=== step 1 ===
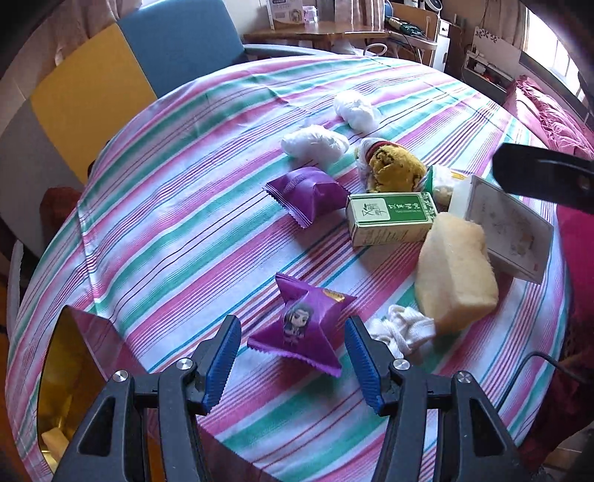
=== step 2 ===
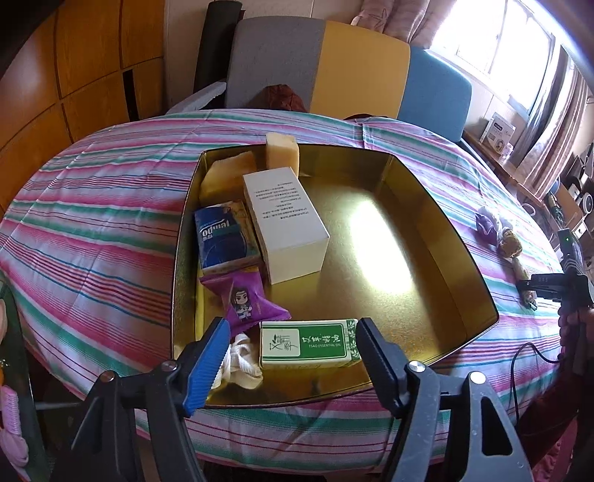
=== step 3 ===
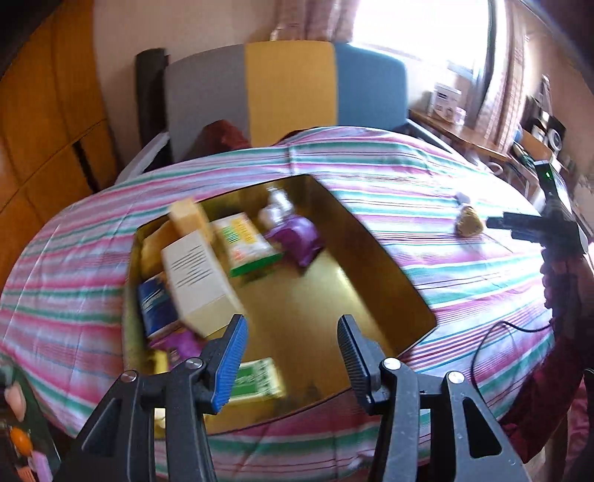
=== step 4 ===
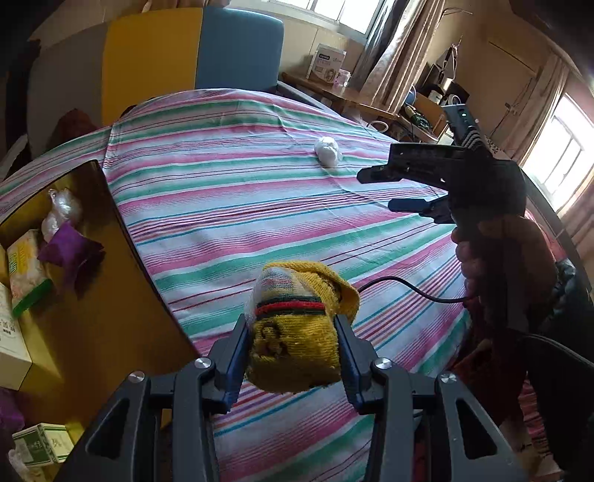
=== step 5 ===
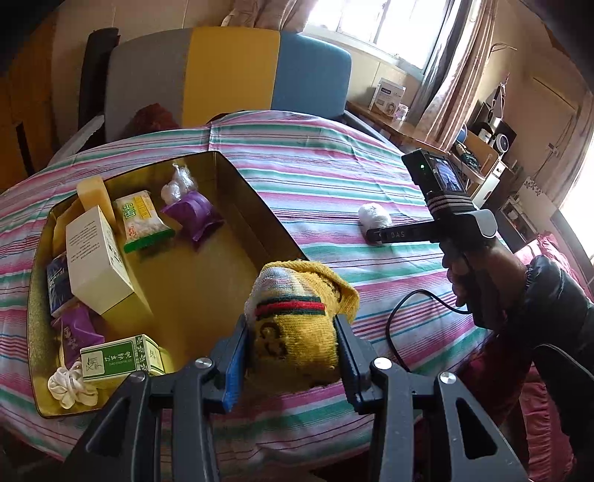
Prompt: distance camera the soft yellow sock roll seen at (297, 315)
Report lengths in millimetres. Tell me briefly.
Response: It's 90 millimeters away.

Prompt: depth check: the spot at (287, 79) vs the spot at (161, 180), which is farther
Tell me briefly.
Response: The spot at (287, 79) is the farther one.

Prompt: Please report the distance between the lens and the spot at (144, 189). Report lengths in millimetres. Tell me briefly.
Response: Close to 269 millimeters.

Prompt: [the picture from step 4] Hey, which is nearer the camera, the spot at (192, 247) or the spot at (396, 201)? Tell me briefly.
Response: Should be the spot at (192, 247).

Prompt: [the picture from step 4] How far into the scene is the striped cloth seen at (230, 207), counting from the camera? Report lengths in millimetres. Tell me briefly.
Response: Close to 254 millimeters.

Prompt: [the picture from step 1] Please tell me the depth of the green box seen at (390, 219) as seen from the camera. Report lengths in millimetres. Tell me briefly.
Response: I'd say 150 millimeters.

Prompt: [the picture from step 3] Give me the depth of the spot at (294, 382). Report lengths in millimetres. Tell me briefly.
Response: 191 millimeters.

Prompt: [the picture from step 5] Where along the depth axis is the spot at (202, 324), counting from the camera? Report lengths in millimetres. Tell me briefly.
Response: Close to 194 millimeters.

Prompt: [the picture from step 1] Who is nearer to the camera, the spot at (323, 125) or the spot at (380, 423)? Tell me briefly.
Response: Pretty sure it's the spot at (380, 423).

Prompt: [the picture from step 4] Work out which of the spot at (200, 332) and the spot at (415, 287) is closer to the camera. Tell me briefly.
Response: The spot at (200, 332) is closer.

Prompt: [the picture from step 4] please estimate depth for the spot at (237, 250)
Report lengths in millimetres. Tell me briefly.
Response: The spot at (237, 250) sits about 218 millimeters away.

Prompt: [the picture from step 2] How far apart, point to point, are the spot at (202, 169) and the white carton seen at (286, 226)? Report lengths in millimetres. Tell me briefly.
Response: I'd say 150 millimeters.

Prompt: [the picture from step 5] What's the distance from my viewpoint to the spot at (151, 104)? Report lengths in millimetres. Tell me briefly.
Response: 647 millimeters or so.

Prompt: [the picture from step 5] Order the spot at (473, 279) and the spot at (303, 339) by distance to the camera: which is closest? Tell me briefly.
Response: The spot at (303, 339).

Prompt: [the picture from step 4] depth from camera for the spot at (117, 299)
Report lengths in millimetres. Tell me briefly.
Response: The depth is 151 millimeters.

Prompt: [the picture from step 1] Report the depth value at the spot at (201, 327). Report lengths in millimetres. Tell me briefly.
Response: It's roughly 158 millimeters from the lens.

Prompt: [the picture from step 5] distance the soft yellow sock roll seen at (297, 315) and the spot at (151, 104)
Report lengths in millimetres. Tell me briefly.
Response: Around 1039 millimeters.

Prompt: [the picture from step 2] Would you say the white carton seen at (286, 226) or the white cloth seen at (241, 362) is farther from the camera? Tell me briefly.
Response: The white carton sits farther back.

